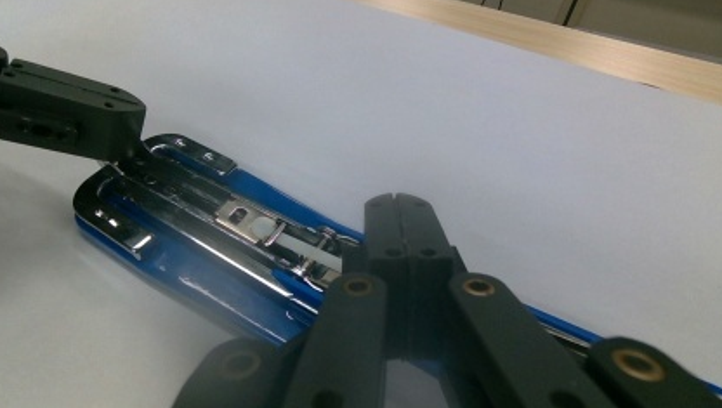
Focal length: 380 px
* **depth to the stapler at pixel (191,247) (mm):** 133
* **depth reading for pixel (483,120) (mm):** 206
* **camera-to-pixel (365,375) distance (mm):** 48
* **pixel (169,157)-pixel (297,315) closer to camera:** pixel (297,315)
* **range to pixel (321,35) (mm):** 262
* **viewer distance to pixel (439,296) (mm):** 75
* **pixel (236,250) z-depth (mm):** 126
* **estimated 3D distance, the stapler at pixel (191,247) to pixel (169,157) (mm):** 48
